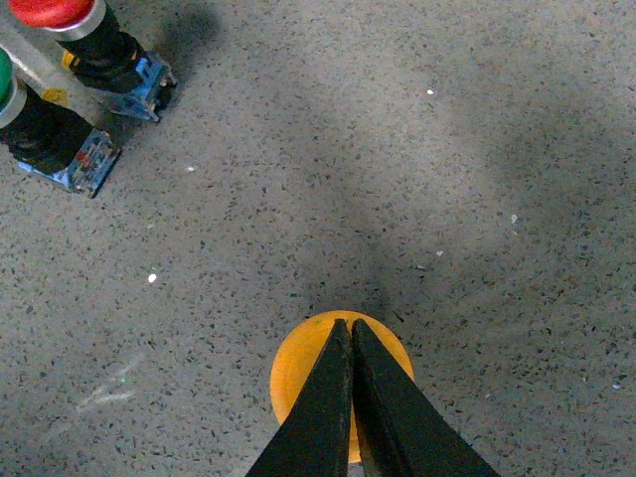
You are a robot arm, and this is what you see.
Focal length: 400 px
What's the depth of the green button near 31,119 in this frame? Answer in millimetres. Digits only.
167

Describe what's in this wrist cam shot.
A dark pointed gripper tip is over a round orange-yellow disc on a speckled grey surface, with a red-topped and a green-topped push button at the upper left.

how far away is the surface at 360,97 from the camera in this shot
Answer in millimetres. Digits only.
207

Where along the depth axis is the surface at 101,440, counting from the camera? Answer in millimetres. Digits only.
168

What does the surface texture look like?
rough, speckled grey with small pale spots

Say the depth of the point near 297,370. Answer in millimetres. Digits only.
103

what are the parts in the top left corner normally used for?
pressing to switch or trigger something

